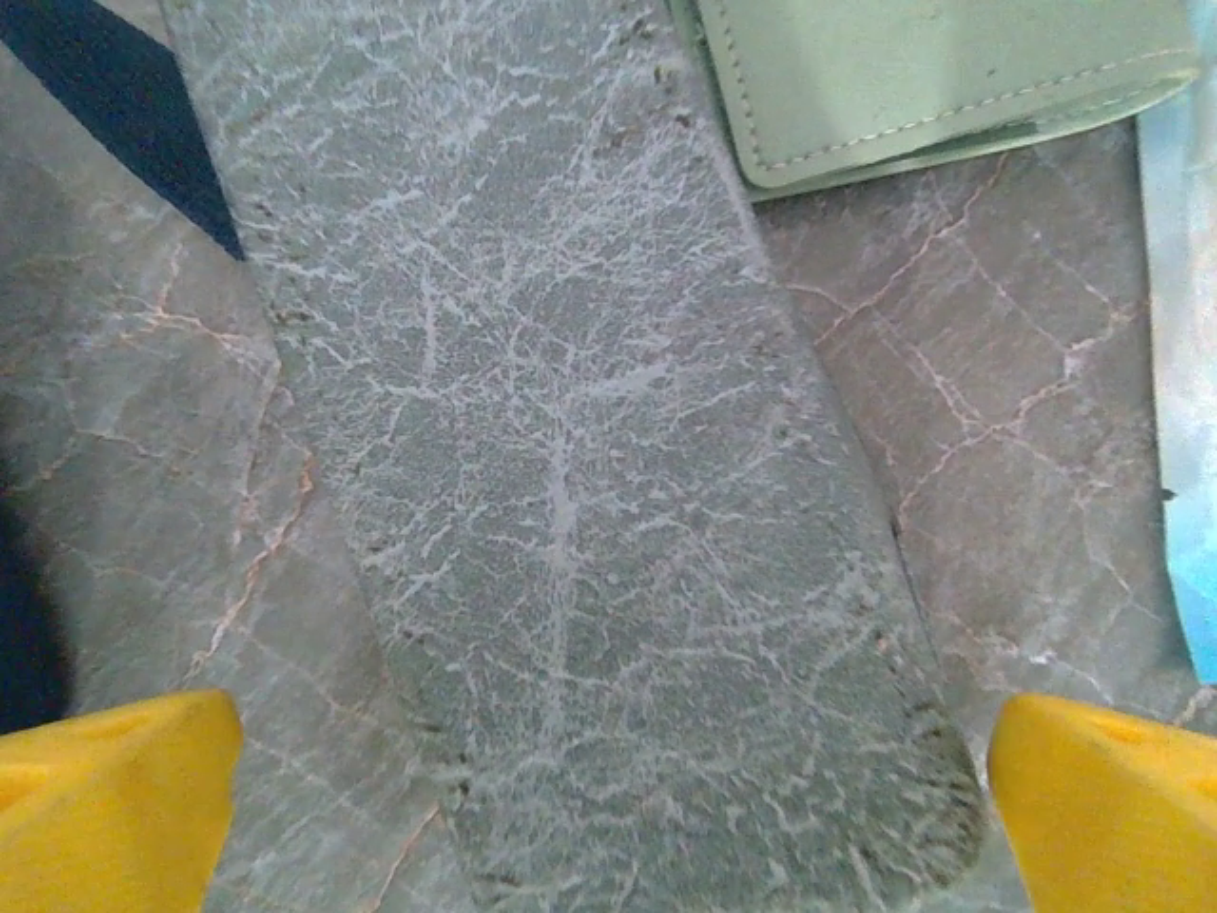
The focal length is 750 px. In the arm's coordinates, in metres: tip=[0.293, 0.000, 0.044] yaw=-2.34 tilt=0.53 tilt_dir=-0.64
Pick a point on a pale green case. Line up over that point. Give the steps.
Pale green case: at (932, 78)
Spot straight below the gripper: (619, 729)
Error right in the image ≈ 0.048 m
Error up in the image ≈ 0.095 m
Image right, in the arm's axes = (cos(yaw), sin(yaw)) = (cos(-2.34), sin(-2.34)) = (-0.696, -0.718)
Image up, in the arm's axes = (-sin(yaw), cos(yaw)) = (0.718, -0.696)
Move = error right * image right + error up * image up = 0.048 * (-0.696, -0.718) + 0.095 * (0.718, -0.696) = (0.035, -0.101) m
Goal = tip + move = (0.293, 0.000) + (0.035, -0.101) = (0.328, -0.101) m
Distance to move = sqrt(0.035^2 + (-0.101)^2) = 0.107 m
Already lined up (within 0.02 m)? 0.107 >= 0.02, so no
